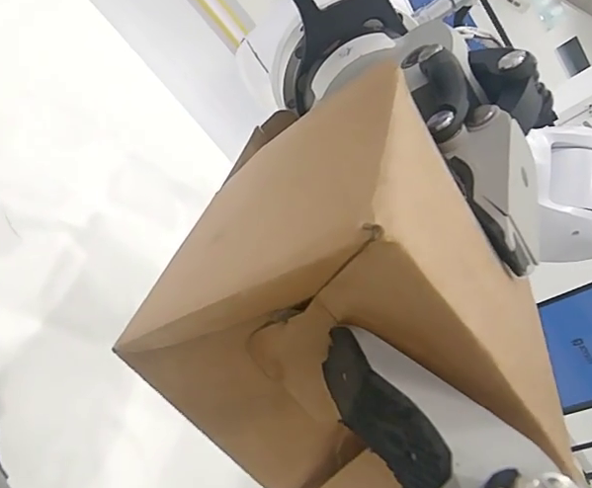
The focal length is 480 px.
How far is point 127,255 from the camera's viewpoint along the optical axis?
1.250 feet

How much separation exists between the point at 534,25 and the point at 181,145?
6386mm

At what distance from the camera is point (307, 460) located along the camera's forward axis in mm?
129

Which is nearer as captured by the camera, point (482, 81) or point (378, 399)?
point (378, 399)

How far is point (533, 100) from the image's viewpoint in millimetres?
164

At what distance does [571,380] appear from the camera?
340.9 centimetres

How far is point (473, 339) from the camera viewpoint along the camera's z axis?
9.5 cm

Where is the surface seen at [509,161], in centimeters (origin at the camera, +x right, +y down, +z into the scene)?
(5.5, -2.1, 13.6)

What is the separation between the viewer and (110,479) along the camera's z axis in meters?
0.270

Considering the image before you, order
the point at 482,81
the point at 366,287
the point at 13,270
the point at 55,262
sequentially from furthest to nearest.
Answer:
the point at 55,262, the point at 13,270, the point at 482,81, the point at 366,287

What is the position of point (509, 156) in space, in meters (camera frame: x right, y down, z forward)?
(0.055, -0.023, 0.137)

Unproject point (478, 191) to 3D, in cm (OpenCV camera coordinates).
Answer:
(4.6, -1.3, 13.4)

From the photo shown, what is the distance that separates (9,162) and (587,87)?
6385 mm

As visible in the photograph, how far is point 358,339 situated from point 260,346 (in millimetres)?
22

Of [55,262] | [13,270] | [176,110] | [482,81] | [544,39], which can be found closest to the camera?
[482,81]

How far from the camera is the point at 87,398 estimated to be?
0.283 m

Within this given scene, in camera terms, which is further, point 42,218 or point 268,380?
point 42,218

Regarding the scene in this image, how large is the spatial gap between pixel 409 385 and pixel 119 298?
0.986ft

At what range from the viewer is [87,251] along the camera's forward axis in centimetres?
34.3

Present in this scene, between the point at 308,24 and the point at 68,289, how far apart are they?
0.226 metres

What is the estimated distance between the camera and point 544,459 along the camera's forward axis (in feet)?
0.283

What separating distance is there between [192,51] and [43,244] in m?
2.240

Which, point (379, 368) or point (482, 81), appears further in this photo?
point (482, 81)
